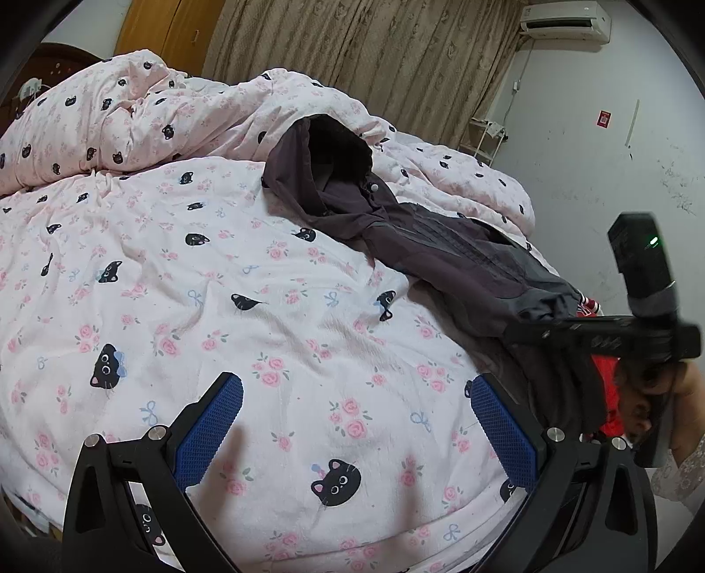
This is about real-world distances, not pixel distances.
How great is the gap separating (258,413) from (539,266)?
522mm

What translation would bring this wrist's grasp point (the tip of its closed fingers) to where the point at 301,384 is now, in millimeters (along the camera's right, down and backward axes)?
(-34, 24, -40)

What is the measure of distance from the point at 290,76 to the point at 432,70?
5.956 feet

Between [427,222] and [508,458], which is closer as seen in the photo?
[508,458]

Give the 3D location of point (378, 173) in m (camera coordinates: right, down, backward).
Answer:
(0.051, -0.250, -0.507)

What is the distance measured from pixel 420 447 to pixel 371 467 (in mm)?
38

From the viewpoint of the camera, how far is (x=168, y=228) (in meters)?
0.248

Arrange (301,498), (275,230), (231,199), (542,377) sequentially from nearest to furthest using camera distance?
1. (301,498)
2. (542,377)
3. (275,230)
4. (231,199)

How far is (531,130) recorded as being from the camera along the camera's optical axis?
1392mm

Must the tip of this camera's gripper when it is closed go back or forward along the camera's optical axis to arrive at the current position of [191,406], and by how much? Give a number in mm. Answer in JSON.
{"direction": "back", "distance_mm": 52}

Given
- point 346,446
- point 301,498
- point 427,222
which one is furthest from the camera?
point 427,222

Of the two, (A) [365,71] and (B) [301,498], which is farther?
(A) [365,71]

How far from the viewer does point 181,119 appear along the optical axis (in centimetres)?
35.4

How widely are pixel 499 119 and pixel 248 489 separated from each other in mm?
2634

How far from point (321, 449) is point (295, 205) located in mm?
301

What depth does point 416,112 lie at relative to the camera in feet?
5.773

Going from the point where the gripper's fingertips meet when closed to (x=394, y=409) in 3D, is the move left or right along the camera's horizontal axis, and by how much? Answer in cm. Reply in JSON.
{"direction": "right", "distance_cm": 2.8}

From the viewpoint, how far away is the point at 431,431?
169 millimetres

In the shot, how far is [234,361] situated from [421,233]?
0.326 metres

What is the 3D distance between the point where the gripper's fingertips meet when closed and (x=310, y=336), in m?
0.076

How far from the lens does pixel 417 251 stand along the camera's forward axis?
0.931 feet

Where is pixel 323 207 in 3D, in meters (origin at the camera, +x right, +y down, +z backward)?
(-0.041, -0.121, -0.353)

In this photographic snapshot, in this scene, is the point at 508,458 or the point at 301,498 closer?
the point at 508,458

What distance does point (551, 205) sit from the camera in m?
1.295

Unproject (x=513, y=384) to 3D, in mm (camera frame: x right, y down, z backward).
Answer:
(161, 88, -226)

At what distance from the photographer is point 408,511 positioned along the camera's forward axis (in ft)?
0.428

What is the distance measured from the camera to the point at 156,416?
0.115m
